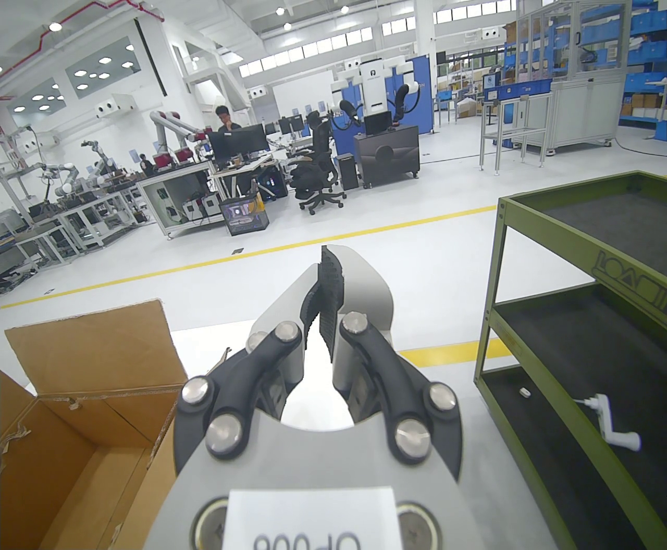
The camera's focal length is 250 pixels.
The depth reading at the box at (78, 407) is 0.354 m.
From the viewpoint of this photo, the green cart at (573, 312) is 0.646 m away.
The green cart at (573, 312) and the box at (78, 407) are 1.113 m apart.
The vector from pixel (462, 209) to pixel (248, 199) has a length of 2.227 m.
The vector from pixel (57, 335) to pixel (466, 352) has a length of 1.285 m.
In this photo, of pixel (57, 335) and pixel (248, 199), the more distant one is pixel (248, 199).
